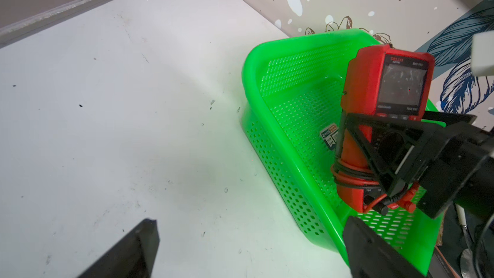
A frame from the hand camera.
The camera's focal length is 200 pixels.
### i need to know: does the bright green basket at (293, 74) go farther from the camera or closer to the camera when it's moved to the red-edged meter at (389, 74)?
closer

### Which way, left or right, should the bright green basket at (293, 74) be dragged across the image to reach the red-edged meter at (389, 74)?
right

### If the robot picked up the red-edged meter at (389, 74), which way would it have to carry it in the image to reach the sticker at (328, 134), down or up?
down

